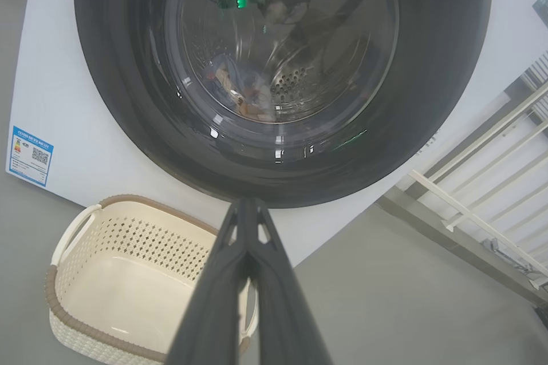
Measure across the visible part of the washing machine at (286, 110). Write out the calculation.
True span ≈ 68.1 cm
Endpoints: (11, 110), (477, 110)
Span in the image = 477 − 11 = 466 px
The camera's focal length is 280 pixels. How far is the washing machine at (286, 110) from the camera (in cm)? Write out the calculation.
Depth = focal length × true span / span in the image = 280 × 68.1 / 466 = 40.9 cm
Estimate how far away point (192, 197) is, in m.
0.485
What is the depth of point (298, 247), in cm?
54.9
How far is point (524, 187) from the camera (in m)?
1.356
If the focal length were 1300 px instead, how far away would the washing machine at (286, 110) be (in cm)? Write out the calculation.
Depth = focal length × true span / span in the image = 1300 × 68.1 / 466 = 190.0 cm
